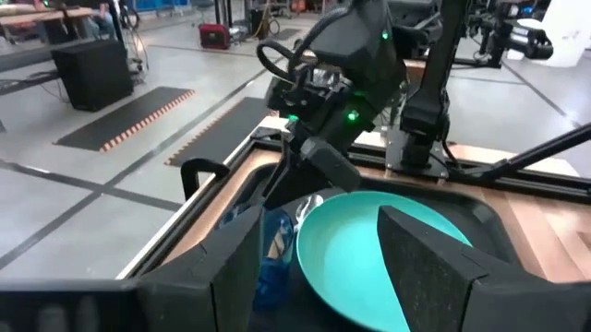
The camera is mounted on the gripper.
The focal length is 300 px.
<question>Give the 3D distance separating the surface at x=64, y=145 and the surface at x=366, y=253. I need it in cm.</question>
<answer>Roughly 282.2 centimetres.</answer>
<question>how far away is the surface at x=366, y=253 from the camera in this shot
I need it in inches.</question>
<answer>Estimated at 17.8 inches.</answer>
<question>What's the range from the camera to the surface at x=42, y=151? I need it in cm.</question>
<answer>The camera is 232.0 centimetres from the surface at x=42, y=151.</answer>
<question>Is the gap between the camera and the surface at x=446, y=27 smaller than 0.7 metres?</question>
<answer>Yes.</answer>
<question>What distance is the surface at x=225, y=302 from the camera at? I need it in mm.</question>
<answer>It's about 64 millimetres away.</answer>
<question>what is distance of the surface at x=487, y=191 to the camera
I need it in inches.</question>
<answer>The depth is 23.5 inches.</answer>
